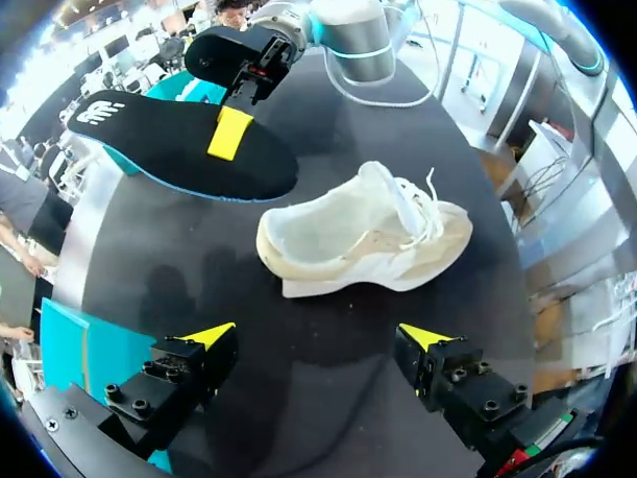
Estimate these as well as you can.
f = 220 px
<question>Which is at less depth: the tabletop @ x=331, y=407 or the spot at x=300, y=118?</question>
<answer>The tabletop @ x=331, y=407.</answer>
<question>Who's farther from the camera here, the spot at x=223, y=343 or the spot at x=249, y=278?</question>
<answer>The spot at x=249, y=278.</answer>
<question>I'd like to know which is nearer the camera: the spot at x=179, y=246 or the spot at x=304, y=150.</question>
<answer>The spot at x=179, y=246.</answer>
